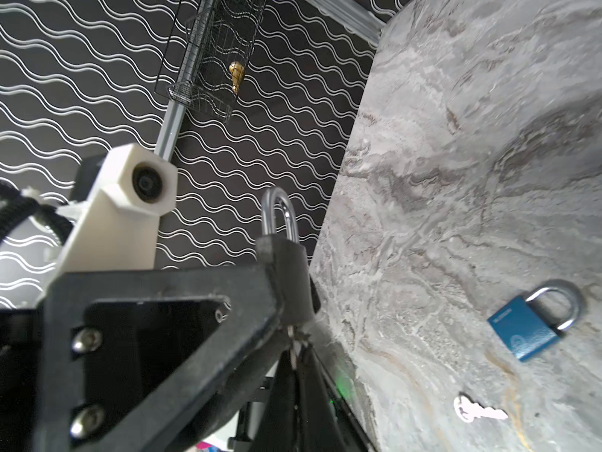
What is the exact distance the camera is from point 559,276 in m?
0.210

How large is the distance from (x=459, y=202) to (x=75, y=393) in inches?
13.87

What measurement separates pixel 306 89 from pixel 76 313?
2.182ft

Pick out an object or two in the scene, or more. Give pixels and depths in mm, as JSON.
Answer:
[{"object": "small metal key", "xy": [294, 359], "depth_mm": 85}, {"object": "padlock", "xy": [283, 269], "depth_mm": 84}]

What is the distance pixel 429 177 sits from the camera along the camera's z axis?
0.358 m

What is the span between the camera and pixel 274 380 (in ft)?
0.253

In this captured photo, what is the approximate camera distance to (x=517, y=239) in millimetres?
242

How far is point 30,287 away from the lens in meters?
0.479

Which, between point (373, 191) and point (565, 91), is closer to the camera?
point (565, 91)

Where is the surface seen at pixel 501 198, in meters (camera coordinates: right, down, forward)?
(0.207, -0.027, 0.264)

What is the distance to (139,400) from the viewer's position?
0.085 meters

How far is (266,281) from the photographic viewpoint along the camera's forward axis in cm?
7.5

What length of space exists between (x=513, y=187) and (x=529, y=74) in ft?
0.392

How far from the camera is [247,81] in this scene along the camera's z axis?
0.584m

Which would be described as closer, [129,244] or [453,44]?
[129,244]

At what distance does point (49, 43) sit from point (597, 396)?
83.2 cm

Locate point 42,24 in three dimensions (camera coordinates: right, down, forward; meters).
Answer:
(-0.470, -0.344, 0.441)

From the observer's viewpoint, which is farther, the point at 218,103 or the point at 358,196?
the point at 218,103
